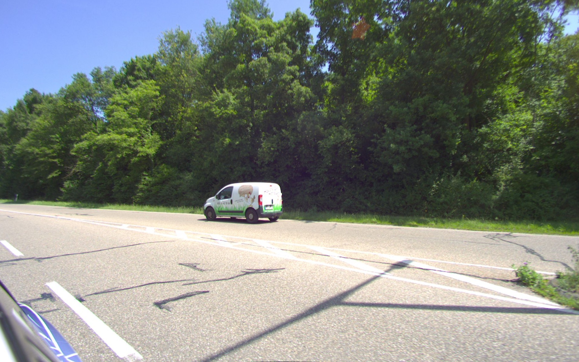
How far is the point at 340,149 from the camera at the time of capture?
17511mm

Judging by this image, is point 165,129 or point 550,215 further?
point 165,129

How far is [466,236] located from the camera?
29.2 feet

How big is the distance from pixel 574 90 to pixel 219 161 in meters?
19.4

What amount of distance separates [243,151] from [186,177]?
8442 millimetres

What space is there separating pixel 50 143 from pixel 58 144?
131 cm

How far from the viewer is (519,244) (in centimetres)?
724

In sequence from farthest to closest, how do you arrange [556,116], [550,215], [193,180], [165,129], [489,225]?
[165,129] → [193,180] → [556,116] → [550,215] → [489,225]

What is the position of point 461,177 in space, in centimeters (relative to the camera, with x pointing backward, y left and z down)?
(-1436, -841, -12)

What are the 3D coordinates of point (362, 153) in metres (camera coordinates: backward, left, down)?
(-20.00, -5.14, -1.71)

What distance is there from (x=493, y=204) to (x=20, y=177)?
57.8 metres

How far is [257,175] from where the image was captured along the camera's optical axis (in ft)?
74.3

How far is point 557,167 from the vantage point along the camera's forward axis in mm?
13526

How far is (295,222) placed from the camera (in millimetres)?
12843

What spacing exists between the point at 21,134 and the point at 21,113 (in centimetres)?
395

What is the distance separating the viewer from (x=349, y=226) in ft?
38.3

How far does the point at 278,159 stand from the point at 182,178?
10.7 m

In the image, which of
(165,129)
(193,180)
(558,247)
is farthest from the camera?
(165,129)

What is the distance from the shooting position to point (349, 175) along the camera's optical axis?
1803cm

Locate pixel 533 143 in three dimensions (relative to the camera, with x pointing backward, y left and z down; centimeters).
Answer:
(-1486, -1226, -177)

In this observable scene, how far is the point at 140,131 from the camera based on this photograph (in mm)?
28286

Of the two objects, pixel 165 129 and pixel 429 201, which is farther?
pixel 165 129

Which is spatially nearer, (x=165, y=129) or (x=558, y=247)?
(x=558, y=247)
